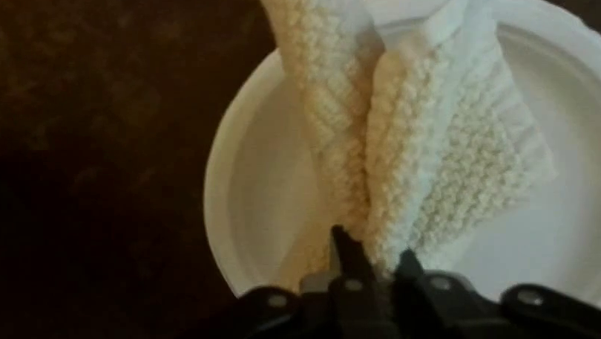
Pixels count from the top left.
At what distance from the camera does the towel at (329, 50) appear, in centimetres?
15.4
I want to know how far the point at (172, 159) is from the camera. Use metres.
0.356
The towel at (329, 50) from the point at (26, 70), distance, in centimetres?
26.0
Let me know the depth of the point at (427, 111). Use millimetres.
149
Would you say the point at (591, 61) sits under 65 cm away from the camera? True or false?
True.
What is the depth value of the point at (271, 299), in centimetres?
11.7
